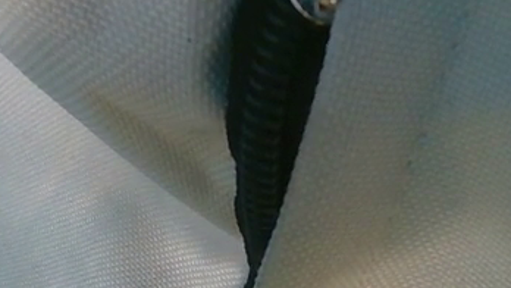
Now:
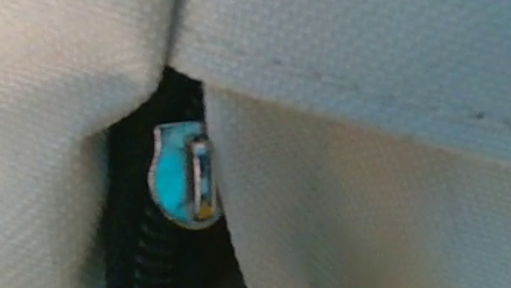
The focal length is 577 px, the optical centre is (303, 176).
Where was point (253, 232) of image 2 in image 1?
[391, 46]
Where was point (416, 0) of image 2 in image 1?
out of view
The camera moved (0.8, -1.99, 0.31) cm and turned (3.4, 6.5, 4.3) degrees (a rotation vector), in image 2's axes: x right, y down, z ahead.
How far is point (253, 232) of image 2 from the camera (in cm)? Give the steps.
Match in image 1: (391, 46)
Lens distortion: small
Corrected for the turn = (391, 46) rotated by (-3.4, -6.5, -4.3) degrees = (316, 79)
Shift in y = 79 − 232 = -153 px
Pixels from centre = 79 − 176 = -97 px
Depth = (focal length × move down − pixels from centre × move ahead) / shift = (577 × (-1.99) − (-97) × 0.31) / (-153) = (-1148.23 − (-30.07)) / (-153) = -1118.16 / (-153) = 7.3 cm
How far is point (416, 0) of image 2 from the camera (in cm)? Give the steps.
Match in image 1: out of view, so can't triangulate
Depth ≈ 6.2 cm
